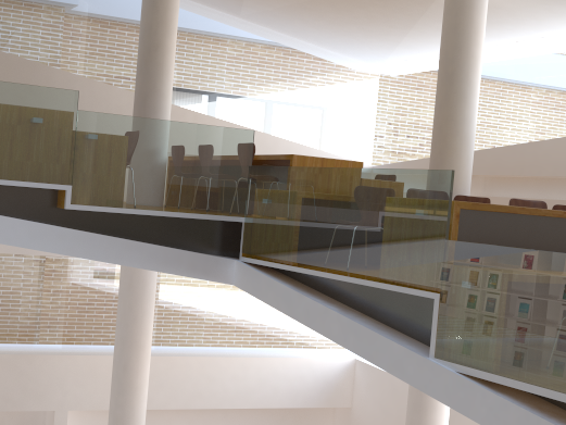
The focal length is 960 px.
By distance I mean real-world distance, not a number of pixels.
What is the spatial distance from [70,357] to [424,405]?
4.87m

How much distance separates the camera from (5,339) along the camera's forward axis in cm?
1217

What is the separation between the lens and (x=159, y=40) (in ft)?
35.2

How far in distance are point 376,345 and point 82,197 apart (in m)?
2.71

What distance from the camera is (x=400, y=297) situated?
700 centimetres

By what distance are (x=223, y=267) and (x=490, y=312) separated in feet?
10.00

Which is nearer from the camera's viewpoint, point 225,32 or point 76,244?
point 76,244

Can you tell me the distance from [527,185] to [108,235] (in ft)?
18.8

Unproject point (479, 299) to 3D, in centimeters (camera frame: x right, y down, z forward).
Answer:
(120, 53, 601)

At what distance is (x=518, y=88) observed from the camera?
11.9 meters

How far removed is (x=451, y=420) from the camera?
40.5ft

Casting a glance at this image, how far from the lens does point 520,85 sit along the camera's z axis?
11.9 metres

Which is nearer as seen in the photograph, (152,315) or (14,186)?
(14,186)

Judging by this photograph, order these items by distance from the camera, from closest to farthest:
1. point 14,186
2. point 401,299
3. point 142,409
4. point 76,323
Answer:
point 401,299, point 14,186, point 142,409, point 76,323

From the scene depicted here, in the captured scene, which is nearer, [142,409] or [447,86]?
[447,86]

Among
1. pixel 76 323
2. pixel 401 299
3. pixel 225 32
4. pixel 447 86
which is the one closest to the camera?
pixel 401 299

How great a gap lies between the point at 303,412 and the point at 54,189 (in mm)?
7657

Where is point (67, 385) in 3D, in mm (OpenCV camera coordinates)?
(-2802, 2254, 12339)

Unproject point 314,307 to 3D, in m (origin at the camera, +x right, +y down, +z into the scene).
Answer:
(0.24, 0.72, 7.41)

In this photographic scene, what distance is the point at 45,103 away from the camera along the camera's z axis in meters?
7.58

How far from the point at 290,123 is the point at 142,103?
362 centimetres

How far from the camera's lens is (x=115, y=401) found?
1081 centimetres

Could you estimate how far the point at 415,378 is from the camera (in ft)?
21.0
